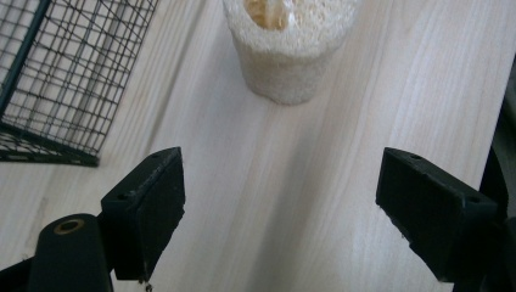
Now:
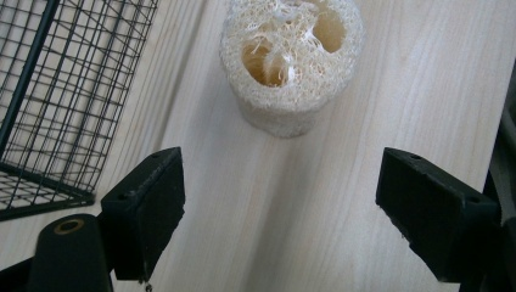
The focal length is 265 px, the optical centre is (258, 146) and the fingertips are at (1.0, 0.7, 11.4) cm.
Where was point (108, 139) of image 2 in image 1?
[114, 104]
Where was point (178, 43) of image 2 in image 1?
[186, 14]
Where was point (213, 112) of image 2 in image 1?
[217, 80]
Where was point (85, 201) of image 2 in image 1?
[90, 163]
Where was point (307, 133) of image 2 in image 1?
[309, 101]
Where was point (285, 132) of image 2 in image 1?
[287, 96]
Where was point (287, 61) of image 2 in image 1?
[288, 6]
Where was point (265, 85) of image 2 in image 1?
[266, 29]
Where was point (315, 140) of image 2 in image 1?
[317, 109]
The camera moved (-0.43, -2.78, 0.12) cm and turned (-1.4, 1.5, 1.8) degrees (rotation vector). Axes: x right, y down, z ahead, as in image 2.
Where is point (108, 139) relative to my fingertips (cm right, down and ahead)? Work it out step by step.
Same point in image 1: (114, 104)
Lens distortion: small
Without the rotation = (114, 104) rotated by (1.4, -1.5, -1.8) degrees = (103, 101)
Shift in y = 101 - 139 = -38 px
Pixels from centre = 101 - 146 = -45 px
Depth = (focal length · move down - pixels from centre · move ahead) / shift = (265 · (-2.78) - (-45) · 0.12) / (-38) = (-736.7 - (-5.4)) / (-38) = -731.3 / (-38) = 19.2 cm
Right of the camera = (x - centre x) · depth / focal length = (108 - 258) · 19.2 / 265 = -10.9 cm
Down from the camera = (y - centre y) · depth / focal length = (139 - 146) · 19.2 / 265 = -0.5 cm
From the fingertips = (right, down, depth) - fingertips = (-10.9, -0.5, 19.2) - (1.0, 0.7, 11.4) = (-11.9, -1.2, 7.8) cm
Would closing now pinch that exact spot? no
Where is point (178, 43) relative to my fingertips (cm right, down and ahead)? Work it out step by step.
Same point in image 1: (186, 14)
Lens distortion: small
Without the rotation = (186, 14) rotated by (1.4, -1.5, -1.8) degrees = (173, 7)
Shift in y = 7 - 43 = -36 px
Pixels from centre = 7 - 146 = -139 px
Depth = (focal length · move down - pixels from centre · move ahead) / shift = (265 · (-2.78) - (-139) · 0.12) / (-36) = (-736.7 - (-16.68)) / (-36) = -720.02 / (-36) = 20.0 cm
Right of the camera = (x - centre x) · depth / focal length = (178 - 258) · 20.0 / 265 = -6.0 cm
Down from the camera = (y - centre y) · depth / focal length = (43 - 146) · 20.0 / 265 = -7.8 cm
From the fingertips = (right, down, depth) - fingertips = (-6.0, -7.8, 20.0) - (1.0, 0.7, 11.4) = (-7.0, -8.5, 8.6) cm
Would closing now pinch that exact spot? no
